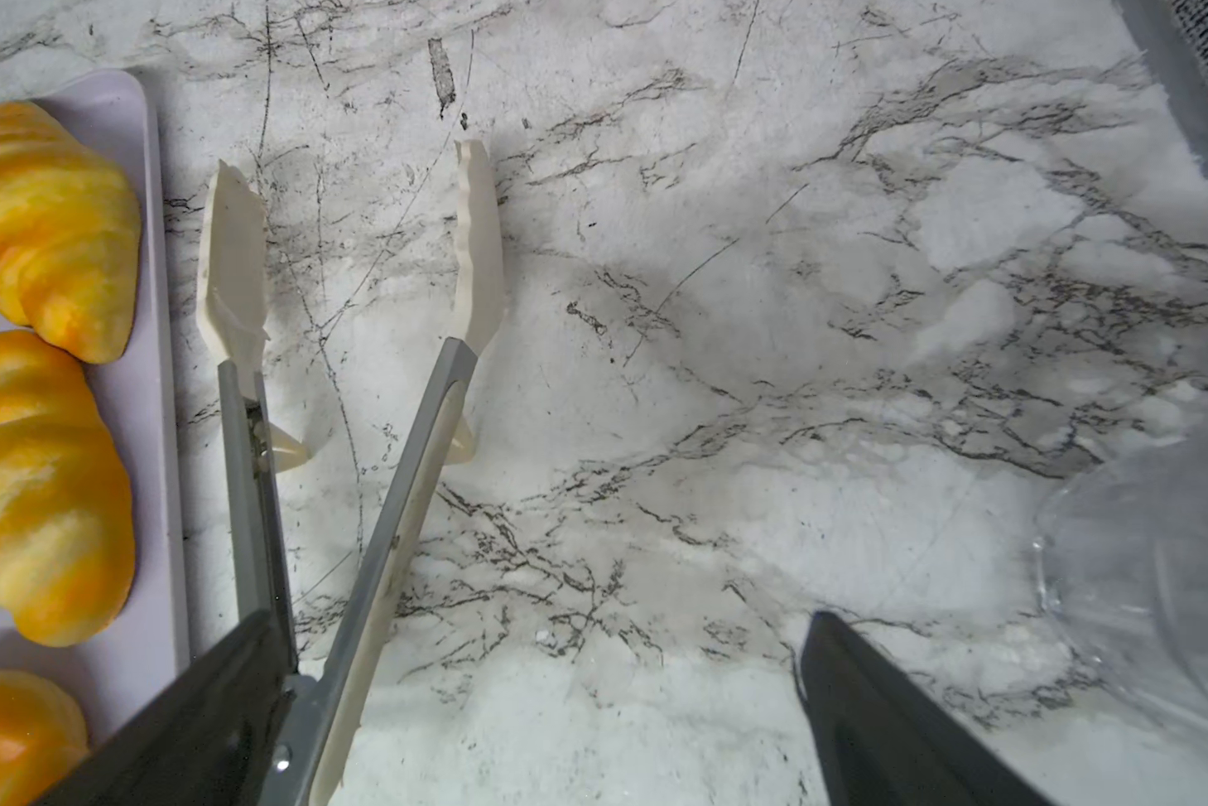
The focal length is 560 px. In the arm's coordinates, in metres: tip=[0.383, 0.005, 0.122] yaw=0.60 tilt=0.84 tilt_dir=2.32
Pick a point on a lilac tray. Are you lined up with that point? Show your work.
Lilac tray: at (115, 671)
Where the gripper would land, going straight down: (592, 599)
Error right in the picture ≈ -0.184 m
Error up in the picture ≈ -0.024 m
Picture right, in the arm's axes = (cos(yaw), sin(yaw)) = (cos(0.60), sin(0.60)) = (0.825, 0.565)
Picture up, in the arm's axes = (-sin(yaw), cos(yaw)) = (-0.565, 0.825)
Move = error right × picture right + error up × picture up = -0.184 × (0.825, 0.565) + (-0.024) × (-0.565, 0.825) = (-0.138, -0.124) m
Target = tip + move = (0.383, 0.005) + (-0.138, -0.124) = (0.245, -0.119) m
Length of the move = √((-0.138)² + (-0.124)²) = 0.186 m
Lined up (within 0.02 m)? 0.186 ≥ 0.02, so no
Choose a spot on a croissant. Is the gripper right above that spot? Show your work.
Croissant: at (43, 209)
Where the gripper would land, going straight down: (592, 599)
Error right in the picture ≈ -0.224 m
Error up in the picture ≈ 0.142 m
Picture right, in the arm's axes = (cos(yaw), sin(yaw)) = (cos(0.60), sin(0.60)) = (0.825, 0.565)
Picture up, in the arm's axes = (-sin(yaw), cos(yaw)) = (-0.565, 0.825)
Move = error right × picture right + error up × picture up = -0.224 × (0.825, 0.565) + 0.142 × (-0.565, 0.825) = (-0.265, -0.009) m
Target = tip + move = (0.383, 0.005) + (-0.265, -0.009) = (0.118, -0.004) m
Length of the move = √((-0.265)² + (-0.009)²) = 0.265 m
Lined up (within 0.02 m)? 0.265 ≥ 0.02, so no
